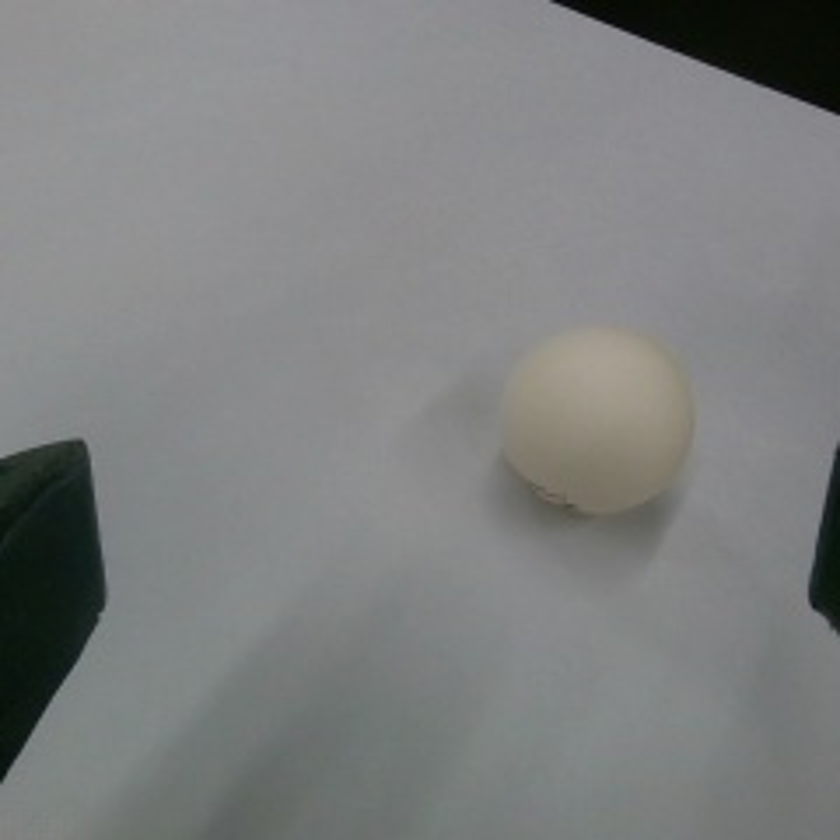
> how wide the white ball is (m)? Digits only.
0.039
> depth from camera for the white ball
Measure in m. Digits only.
0.146
